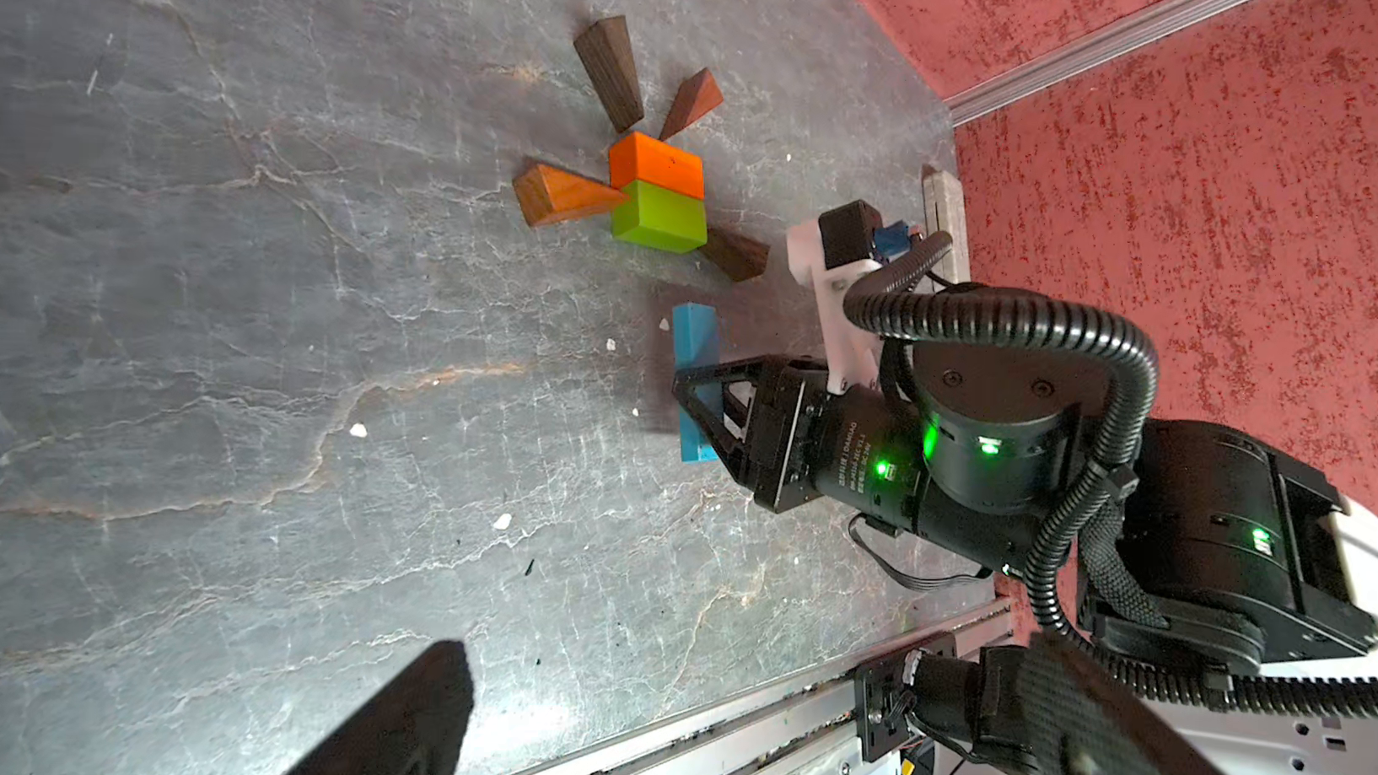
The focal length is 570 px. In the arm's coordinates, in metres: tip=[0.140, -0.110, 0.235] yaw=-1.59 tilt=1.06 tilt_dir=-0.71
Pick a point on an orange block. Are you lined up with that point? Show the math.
Orange block: at (644, 161)
Going straight down, the gripper lands at: (344, 571)
Error right in the picture: about 0.122 m
Error up in the picture: about 0.227 m
Picture right, in the arm's axes = (cos(yaw), sin(yaw)) = (cos(-1.59), sin(-1.59)) = (-0.019, -1.000)
Picture up, in the arm's axes = (-sin(yaw), cos(yaw)) = (1.000, -0.019)
Move = error right * picture right + error up * picture up = 0.122 * (-0.019, -1.000) + 0.227 * (1.000, -0.019) = (0.225, -0.126) m
New position = tip + move = (0.140, -0.110) + (0.225, -0.126) = (0.365, -0.236) m
Length of the move = sqrt(0.225^2 + (-0.126)^2) = 0.258 m
Lined up (within 0.02 m)? 0.258 >= 0.02, so no
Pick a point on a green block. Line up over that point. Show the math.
Green block: at (661, 221)
Going straight down, the gripper lands at: (344, 571)
Error right in the picture: about 0.138 m
Error up in the picture: about 0.194 m
Picture right, in the arm's axes = (cos(yaw), sin(yaw)) = (cos(-1.59), sin(-1.59)) = (-0.019, -1.000)
Picture up, in the arm's axes = (-sin(yaw), cos(yaw)) = (1.000, -0.019)
Move = error right * picture right + error up * picture up = 0.138 * (-0.019, -1.000) + 0.194 * (1.000, -0.019) = (0.191, -0.142) m
New position = tip + move = (0.140, -0.110) + (0.191, -0.142) = (0.331, -0.252) m
Length of the move = sqrt(0.191^2 + (-0.142)^2) = 0.238 m
Lined up before the move (within 0.02 m)? 0.238 >= 0.02, so no
